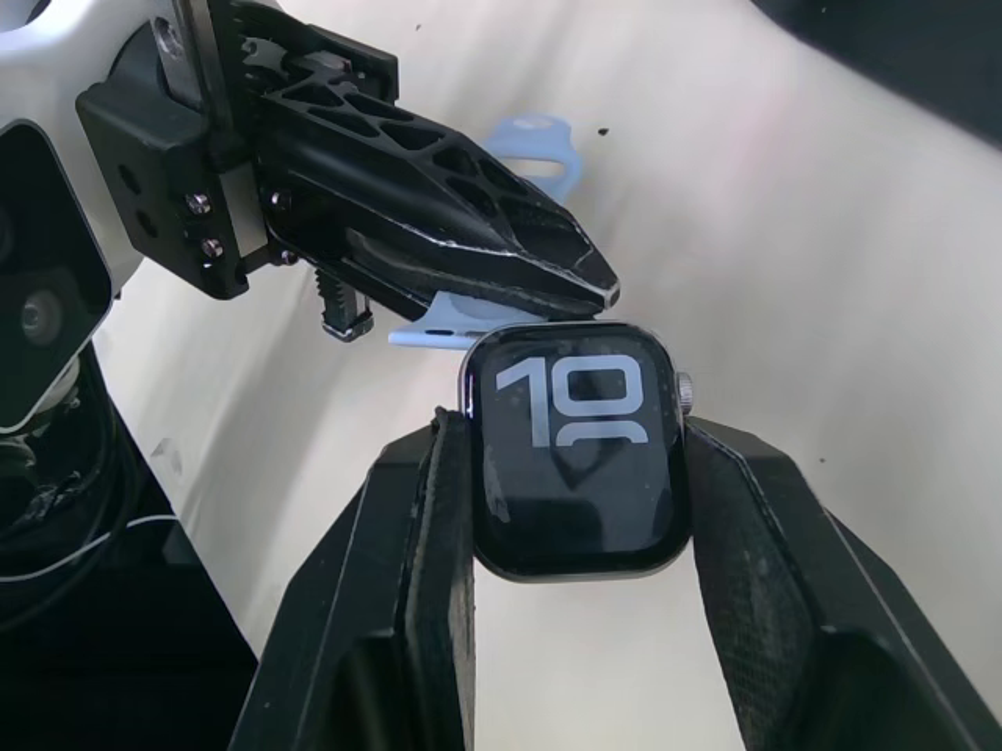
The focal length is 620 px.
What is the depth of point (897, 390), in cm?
13.4
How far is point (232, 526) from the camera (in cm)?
29.3
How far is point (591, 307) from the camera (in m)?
0.108
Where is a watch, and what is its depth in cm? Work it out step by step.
Location: (580, 452)
Opposite edges: (564, 322), (586, 577)
Size in the image = sqrt((586 - 564)^2 + (577 - 322)^2) = 256 px
Physical size: about 3.9 cm
Depth = focal length * physical size / size in the image = 620 * 3.9 / 256 = 9.4 cm
